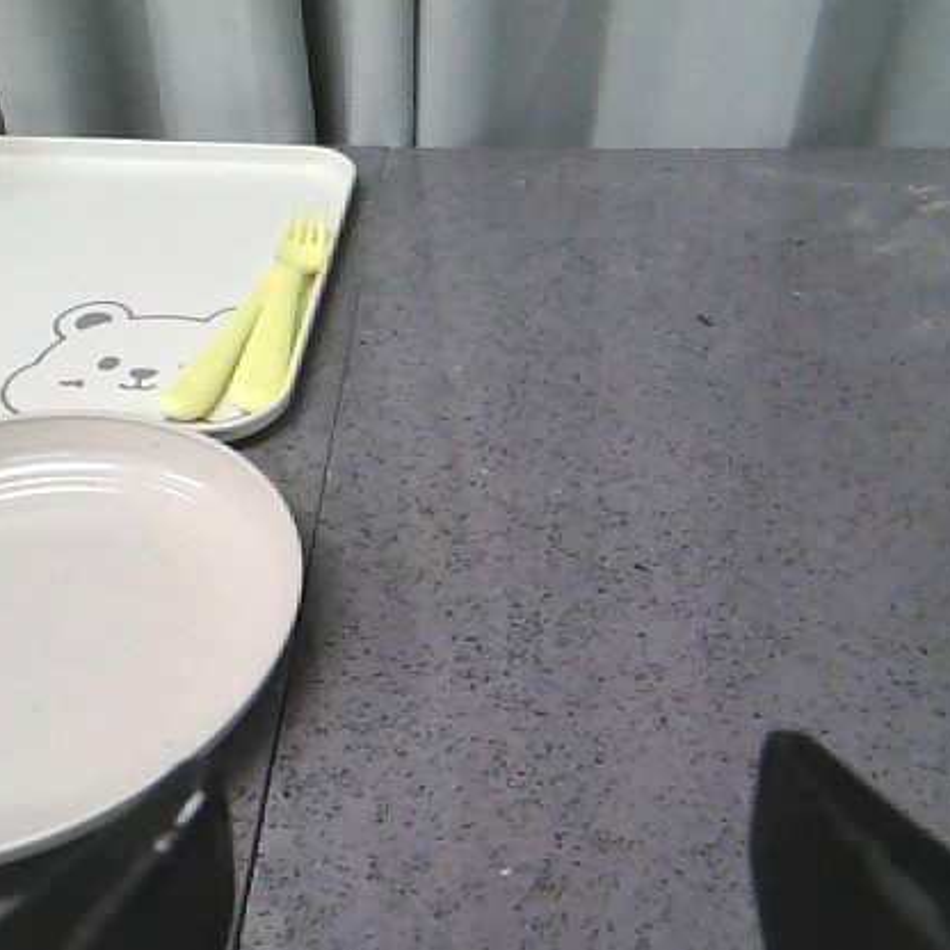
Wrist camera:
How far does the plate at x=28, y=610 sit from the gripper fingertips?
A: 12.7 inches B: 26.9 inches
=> A: 12.7 inches
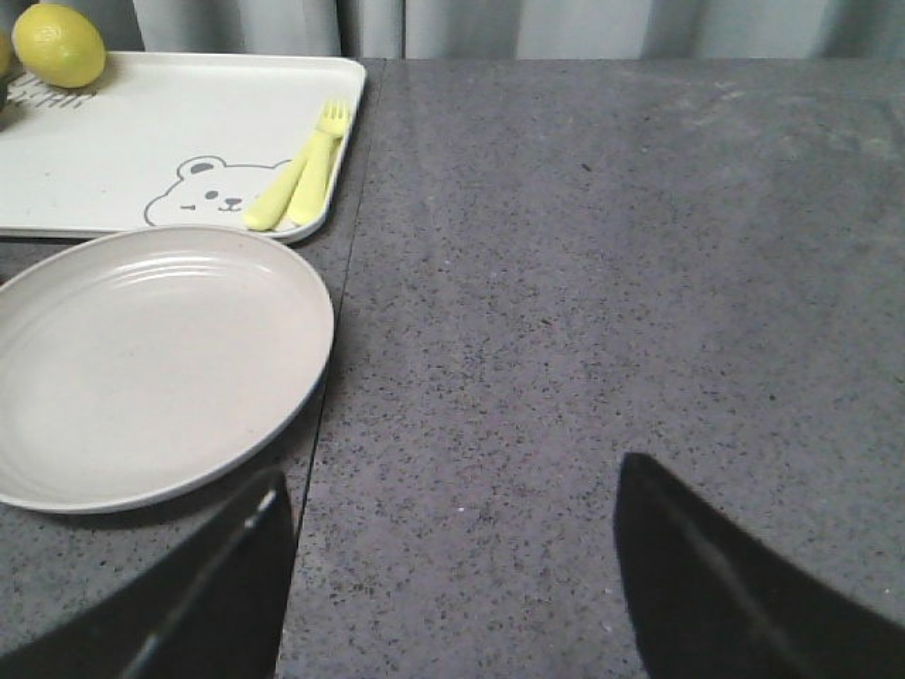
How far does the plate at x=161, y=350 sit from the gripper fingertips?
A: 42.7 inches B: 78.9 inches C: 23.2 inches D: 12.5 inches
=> D: 12.5 inches
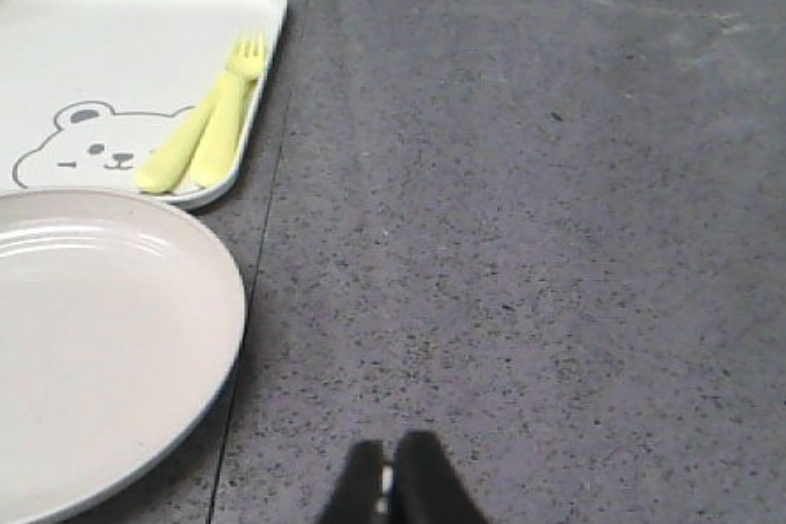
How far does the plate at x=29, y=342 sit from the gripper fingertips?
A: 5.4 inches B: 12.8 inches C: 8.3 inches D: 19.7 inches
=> B: 12.8 inches
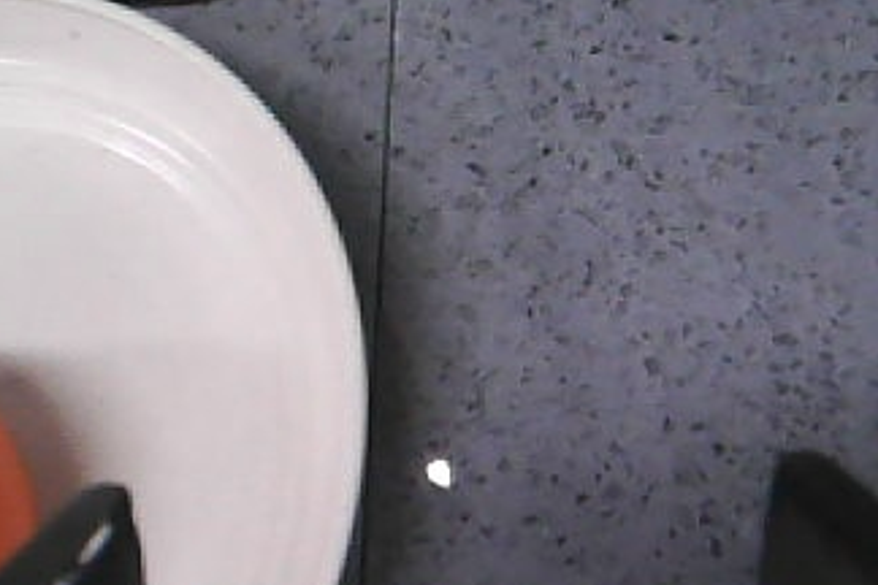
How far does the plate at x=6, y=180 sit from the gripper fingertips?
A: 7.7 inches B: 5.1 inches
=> A: 7.7 inches
